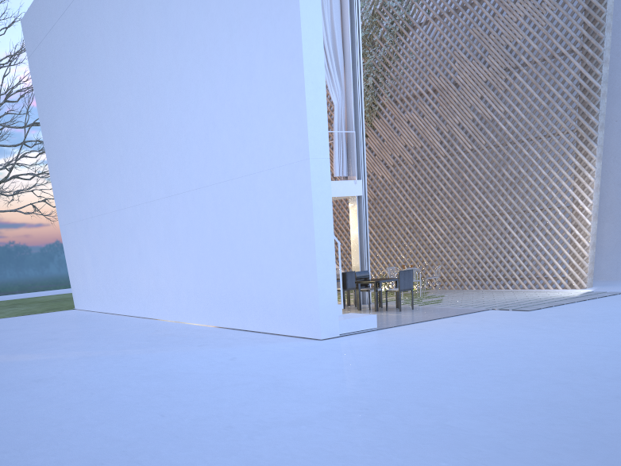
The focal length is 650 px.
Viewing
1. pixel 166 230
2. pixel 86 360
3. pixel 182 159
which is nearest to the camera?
pixel 86 360

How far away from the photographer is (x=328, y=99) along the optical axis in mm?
11183

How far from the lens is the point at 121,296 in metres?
9.69

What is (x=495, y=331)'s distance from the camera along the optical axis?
532 centimetres

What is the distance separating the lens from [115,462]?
2.55 meters

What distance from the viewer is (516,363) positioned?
13.0 feet

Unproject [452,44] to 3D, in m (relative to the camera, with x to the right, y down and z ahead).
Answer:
(1.72, -2.13, 9.46)

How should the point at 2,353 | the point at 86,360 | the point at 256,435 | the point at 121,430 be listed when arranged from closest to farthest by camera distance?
the point at 256,435 < the point at 121,430 < the point at 86,360 < the point at 2,353

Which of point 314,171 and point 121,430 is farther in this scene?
point 314,171

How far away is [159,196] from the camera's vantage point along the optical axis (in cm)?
812

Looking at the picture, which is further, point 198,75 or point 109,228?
point 109,228

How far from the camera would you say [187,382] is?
419 centimetres

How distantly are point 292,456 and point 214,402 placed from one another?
45.4 inches

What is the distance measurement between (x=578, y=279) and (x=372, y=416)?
5808mm

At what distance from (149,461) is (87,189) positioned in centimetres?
831

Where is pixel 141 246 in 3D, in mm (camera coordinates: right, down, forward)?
(-2144, 162, 8771)

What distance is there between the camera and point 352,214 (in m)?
8.32

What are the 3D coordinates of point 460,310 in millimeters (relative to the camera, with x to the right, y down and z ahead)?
(1517, 752, 6809)

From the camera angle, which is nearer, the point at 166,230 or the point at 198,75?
the point at 198,75

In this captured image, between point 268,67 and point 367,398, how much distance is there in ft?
11.1

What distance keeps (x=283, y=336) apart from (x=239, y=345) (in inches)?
19.5

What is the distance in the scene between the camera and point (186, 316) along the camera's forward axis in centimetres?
784

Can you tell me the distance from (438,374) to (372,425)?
112 centimetres
